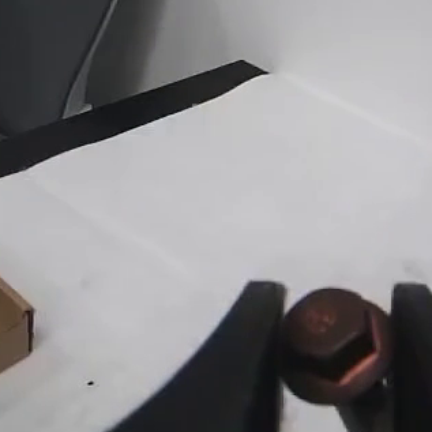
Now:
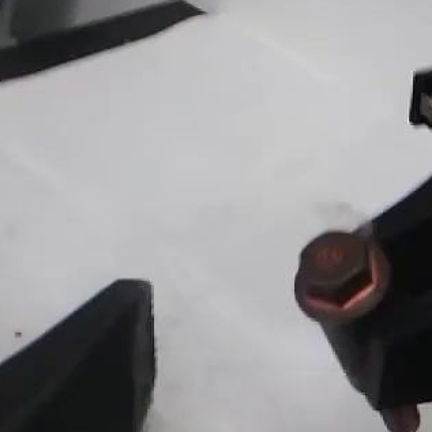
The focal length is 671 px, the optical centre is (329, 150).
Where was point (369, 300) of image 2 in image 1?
moved
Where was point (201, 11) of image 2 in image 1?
[265, 72]
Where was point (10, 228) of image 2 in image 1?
[85, 282]
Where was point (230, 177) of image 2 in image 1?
[292, 230]
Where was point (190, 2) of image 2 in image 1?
[253, 63]
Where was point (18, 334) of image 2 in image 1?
[91, 383]
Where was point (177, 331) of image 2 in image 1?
hidden
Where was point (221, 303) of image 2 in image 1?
hidden
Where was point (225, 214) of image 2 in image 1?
[287, 266]
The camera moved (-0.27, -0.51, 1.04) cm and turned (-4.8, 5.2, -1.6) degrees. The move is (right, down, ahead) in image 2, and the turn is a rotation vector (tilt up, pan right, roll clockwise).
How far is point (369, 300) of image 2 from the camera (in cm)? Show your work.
Same point in image 1: it moved, so can't triangulate
Estimated depth ≈ 14.1 cm
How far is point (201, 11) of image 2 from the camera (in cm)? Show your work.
Same point in image 1: (265, 72)
Lens distortion: small
Without the rotation = (265, 72) rotated by (4.8, -5.2, 1.6) degrees = (205, 10)
Parallax in x = 205 − 201 = 4 px, too small to triangulate
Estimated depth ≈ 91.6 cm
